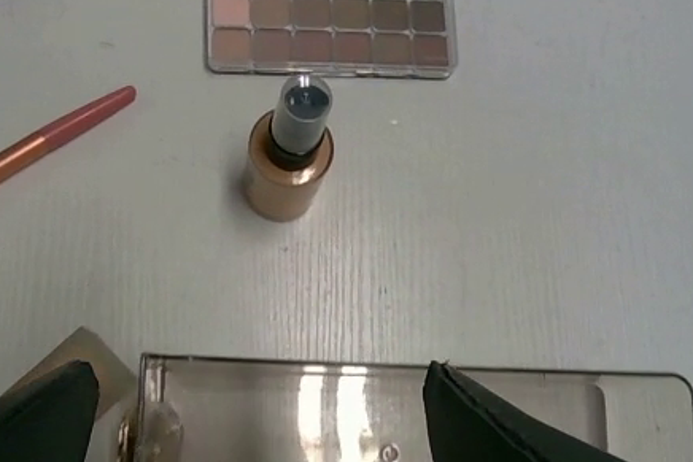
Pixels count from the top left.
The straight-line distance between the gripper tips and the brown eyeshadow palette at (x=275, y=23) is 240 mm.
The approach depth from the fingertips to the tan bottle at (x=290, y=140) is about 118 mm.
The lateral shift required before the jaws line up with the tan bottle at (x=290, y=140) is 7 mm right.
